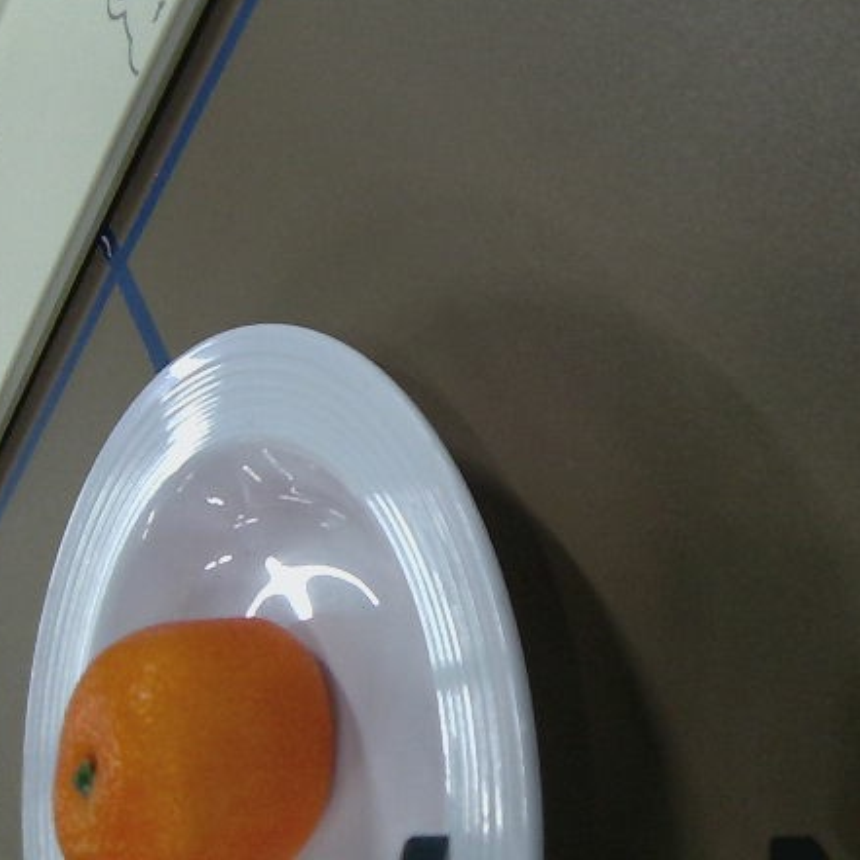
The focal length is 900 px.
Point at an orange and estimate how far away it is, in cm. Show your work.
Pixel: (195, 738)
Edge pixels: (61, 739), (334, 739)
Size in pixels = 334 - 61 = 273 px
True size ~ 6.5 cm
Depth = focal length * true size / size in pixels = 900 * 6.5 / 273 = 21.4 cm
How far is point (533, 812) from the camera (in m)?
0.155
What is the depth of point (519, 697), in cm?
16.0
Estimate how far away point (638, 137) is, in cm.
20.9
